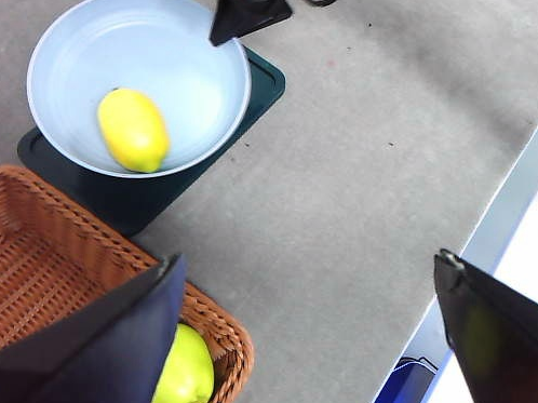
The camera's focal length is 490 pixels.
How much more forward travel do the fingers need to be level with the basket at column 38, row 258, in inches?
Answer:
11.6
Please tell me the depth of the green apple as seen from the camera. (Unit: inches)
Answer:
2.8
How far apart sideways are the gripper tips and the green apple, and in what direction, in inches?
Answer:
left by 0.7
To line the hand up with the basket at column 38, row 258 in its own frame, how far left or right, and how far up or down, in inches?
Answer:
left by 10.0, down by 6.6
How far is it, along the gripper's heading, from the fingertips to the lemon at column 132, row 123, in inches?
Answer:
13.6
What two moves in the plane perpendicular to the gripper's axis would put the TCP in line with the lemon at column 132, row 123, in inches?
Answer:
left by 6.7, down by 2.1
